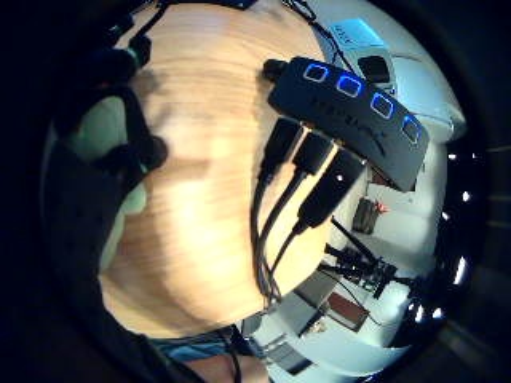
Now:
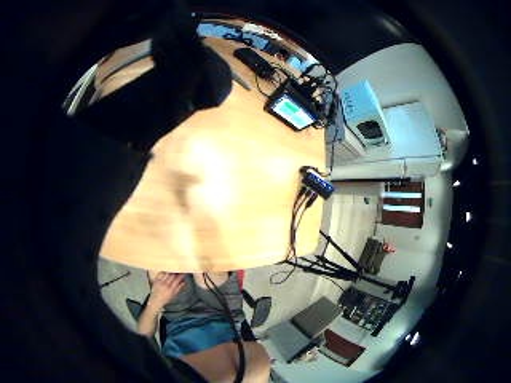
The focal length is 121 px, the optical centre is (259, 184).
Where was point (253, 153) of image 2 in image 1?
out of view
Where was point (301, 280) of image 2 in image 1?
hidden
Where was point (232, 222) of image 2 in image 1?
out of view
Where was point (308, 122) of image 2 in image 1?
out of view
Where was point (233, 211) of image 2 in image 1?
out of view
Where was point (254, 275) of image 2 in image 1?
hidden
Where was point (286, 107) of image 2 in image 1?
out of view
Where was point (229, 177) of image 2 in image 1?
out of view
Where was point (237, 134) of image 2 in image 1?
out of view
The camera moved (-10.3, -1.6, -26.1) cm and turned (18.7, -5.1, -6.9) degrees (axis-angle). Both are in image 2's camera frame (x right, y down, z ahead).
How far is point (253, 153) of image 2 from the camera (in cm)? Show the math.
In image 1: out of view, so can't triangulate
Estimated depth ≈ 29.2 cm
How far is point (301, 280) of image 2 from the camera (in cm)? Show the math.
In image 1: hidden, so can't triangulate
Estimated depth ≈ 123.4 cm
